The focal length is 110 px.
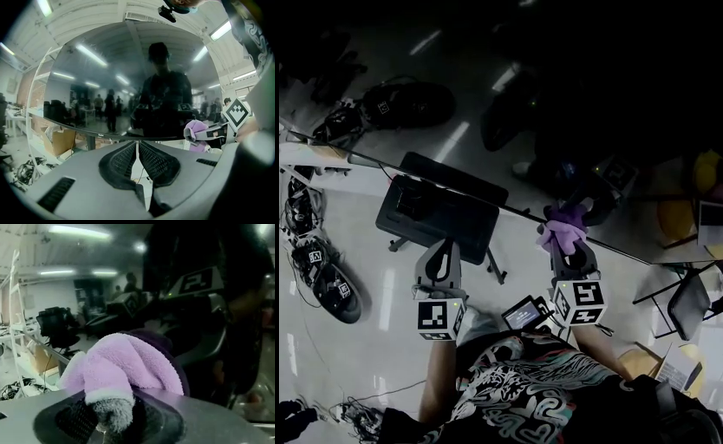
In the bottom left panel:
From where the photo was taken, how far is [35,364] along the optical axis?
74.2cm

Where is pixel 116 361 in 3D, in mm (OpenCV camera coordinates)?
(-16, 22, 86)

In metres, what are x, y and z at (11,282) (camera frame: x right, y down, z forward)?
(-1.526, -0.642, 0.777)

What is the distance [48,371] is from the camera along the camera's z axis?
810 millimetres

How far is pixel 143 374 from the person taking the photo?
0.298ft

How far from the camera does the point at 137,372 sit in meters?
0.089

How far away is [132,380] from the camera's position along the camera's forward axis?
0.089 meters

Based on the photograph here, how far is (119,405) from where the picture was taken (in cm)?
6.9

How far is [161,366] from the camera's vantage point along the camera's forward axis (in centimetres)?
9.4

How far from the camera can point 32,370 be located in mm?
802

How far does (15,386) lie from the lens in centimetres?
103.3
